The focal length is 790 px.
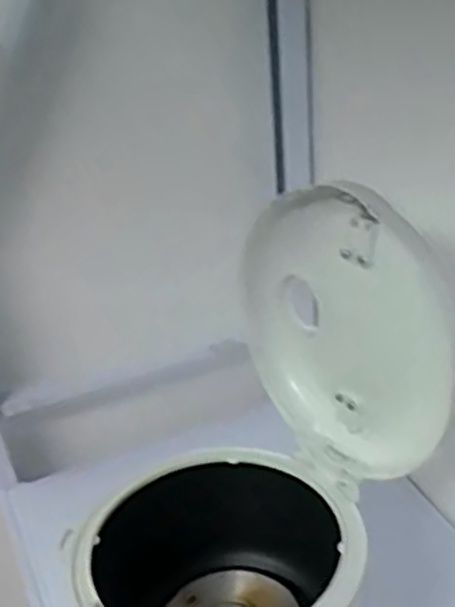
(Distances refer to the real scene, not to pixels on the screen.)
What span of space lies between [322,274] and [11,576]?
0.648 metres

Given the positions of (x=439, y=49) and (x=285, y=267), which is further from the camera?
(x=439, y=49)

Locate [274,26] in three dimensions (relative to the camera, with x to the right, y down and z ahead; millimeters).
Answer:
(45, -253, 756)

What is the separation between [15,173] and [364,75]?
1.143ft

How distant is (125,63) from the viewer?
72.8 centimetres

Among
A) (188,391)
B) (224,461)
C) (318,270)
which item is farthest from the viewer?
(188,391)

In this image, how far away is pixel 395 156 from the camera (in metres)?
0.805

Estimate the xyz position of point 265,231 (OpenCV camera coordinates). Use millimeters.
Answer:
(28, -52, 584)

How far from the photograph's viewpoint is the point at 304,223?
21.84 inches

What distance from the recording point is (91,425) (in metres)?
0.945

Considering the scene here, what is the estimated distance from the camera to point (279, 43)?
2.518ft

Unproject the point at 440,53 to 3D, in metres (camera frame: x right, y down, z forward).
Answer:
(0.208, -0.241, 0.783)

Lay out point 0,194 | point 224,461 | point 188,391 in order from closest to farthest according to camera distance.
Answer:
point 224,461, point 0,194, point 188,391

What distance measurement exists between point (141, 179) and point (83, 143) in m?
0.075

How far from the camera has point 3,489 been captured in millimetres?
916

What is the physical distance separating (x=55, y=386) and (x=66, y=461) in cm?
10.4

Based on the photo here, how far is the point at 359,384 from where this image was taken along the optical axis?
0.575 m

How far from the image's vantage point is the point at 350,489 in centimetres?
58.4

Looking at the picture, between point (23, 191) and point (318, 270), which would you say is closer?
point (318, 270)

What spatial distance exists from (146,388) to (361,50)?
446mm

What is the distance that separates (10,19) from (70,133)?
12.4 cm

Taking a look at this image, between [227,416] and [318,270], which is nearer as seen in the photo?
[318,270]

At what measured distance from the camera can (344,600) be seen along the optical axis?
19.51 inches
